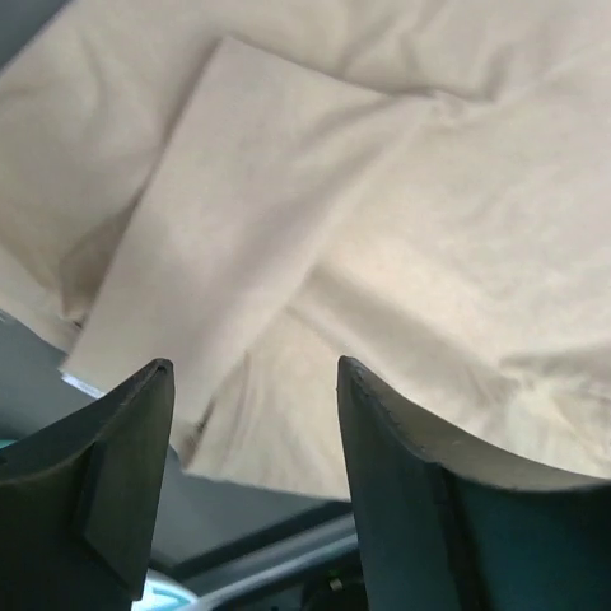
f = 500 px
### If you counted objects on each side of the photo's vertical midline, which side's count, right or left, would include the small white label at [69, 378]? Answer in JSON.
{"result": "left"}

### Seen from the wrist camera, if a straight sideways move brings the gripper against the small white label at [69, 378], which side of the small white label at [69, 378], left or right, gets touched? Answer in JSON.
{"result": "right"}

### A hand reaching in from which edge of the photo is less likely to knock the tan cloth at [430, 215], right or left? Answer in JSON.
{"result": "left"}

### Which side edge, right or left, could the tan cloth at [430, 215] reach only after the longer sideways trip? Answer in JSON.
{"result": "left"}

